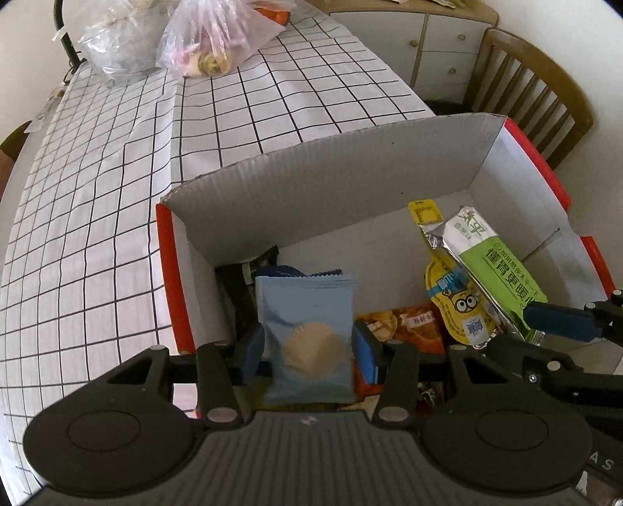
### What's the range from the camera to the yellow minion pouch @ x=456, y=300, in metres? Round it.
Around 0.18 metres.

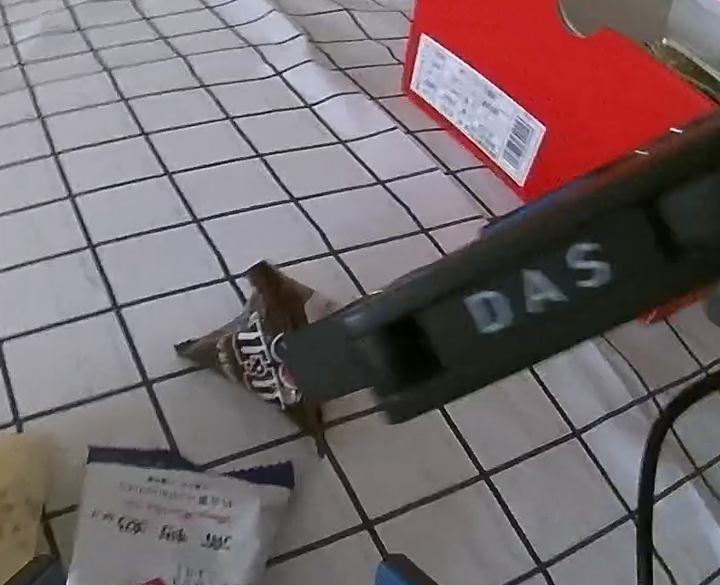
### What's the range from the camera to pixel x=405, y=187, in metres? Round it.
Around 0.33 metres.

